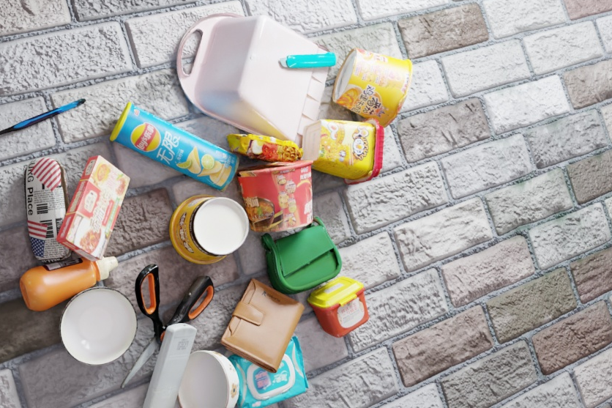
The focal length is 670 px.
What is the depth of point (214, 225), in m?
1.05
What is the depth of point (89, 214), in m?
1.05
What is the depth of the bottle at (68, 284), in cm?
104.9
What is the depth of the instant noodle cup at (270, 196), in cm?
116.0
